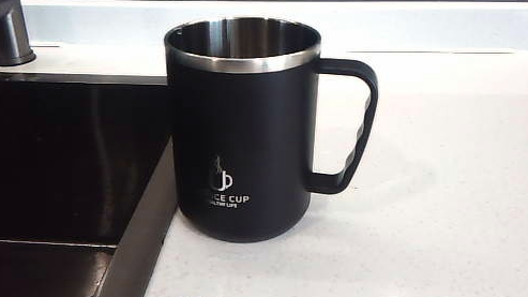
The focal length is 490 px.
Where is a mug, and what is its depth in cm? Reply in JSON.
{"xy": [242, 74], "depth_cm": 22.3}
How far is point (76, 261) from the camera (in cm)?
54.5
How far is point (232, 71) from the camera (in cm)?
22.3
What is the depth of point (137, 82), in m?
0.485
